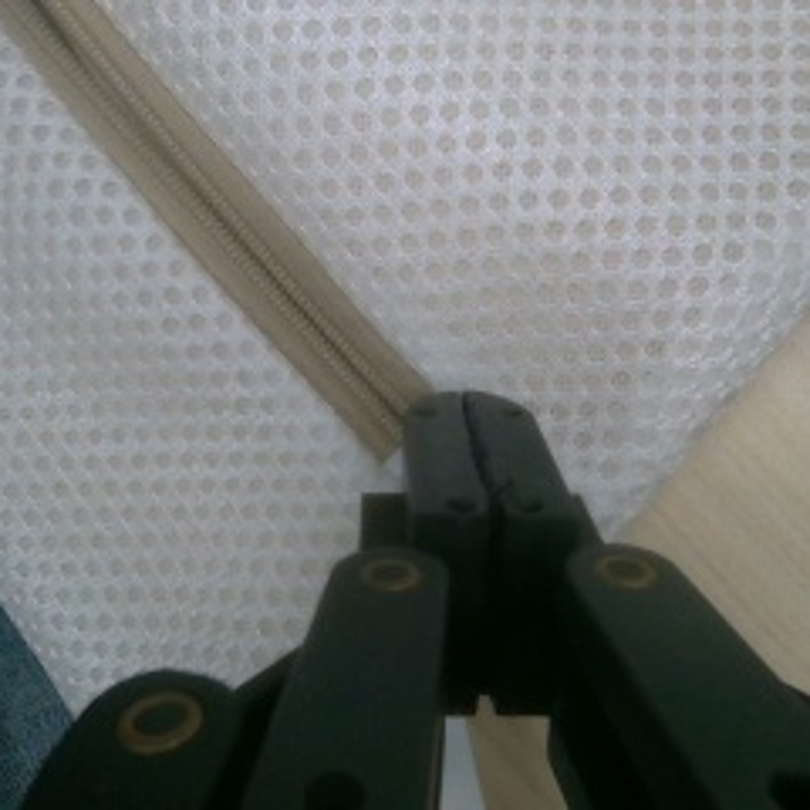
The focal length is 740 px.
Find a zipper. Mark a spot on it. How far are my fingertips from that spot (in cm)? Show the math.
Where the fingertips would meet: pixel (451, 461), depth ≈ 11.2 cm
Zipper: pixel (237, 237), depth ≈ 9.9 cm
Forward = object depth − fingertip depth = 9.9 − 11.2 = -1.3 cm
Right of the fingertips ≈ -3.0 cm
Down from the fingertips ≈ -3.1 cm
Distance = √(forward² + right² + down²) = √((-1.3)² + (-3.0)² + (-3.1)²) = 4.5 cm
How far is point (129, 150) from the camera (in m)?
0.101
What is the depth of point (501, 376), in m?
0.095
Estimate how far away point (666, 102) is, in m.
0.104
